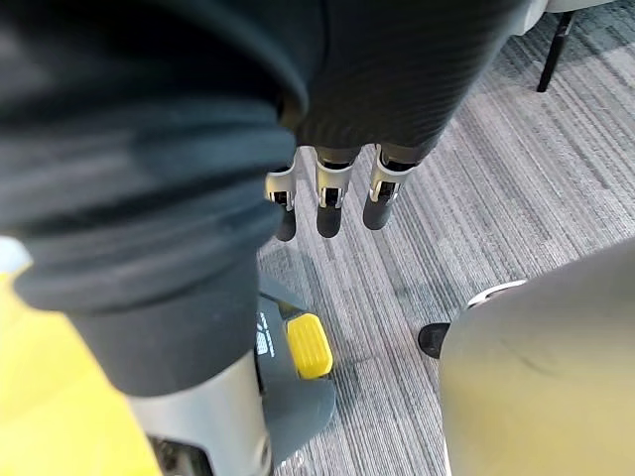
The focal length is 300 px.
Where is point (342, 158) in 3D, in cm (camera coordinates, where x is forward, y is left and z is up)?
(11.0, -1.3, 3.4)

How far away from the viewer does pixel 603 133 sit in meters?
0.53

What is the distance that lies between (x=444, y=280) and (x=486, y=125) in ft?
1.09

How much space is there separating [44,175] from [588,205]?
2.299 ft

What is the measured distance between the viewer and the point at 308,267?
656 mm

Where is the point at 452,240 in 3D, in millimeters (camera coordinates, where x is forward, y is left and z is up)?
(567, -274, 18)

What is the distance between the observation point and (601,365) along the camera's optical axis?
10.3 centimetres

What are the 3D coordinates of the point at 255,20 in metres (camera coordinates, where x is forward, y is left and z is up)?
(0.036, 0.006, 0.028)

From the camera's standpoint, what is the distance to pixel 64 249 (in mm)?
43

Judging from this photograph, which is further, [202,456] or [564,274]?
[564,274]

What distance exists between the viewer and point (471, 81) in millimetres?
61

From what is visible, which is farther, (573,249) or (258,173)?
(573,249)

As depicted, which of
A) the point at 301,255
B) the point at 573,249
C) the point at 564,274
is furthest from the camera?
the point at 301,255

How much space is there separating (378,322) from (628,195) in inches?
18.61

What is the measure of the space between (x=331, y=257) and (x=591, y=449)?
0.55m

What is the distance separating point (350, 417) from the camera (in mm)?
544

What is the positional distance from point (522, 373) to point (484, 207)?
51.5 centimetres

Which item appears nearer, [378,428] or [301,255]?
[378,428]

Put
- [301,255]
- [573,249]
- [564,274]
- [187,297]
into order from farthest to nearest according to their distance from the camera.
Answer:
[301,255], [573,249], [564,274], [187,297]

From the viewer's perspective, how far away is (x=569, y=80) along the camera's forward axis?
0.57m

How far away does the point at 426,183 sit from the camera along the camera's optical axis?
616mm

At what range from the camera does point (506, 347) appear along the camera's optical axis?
5.49 inches
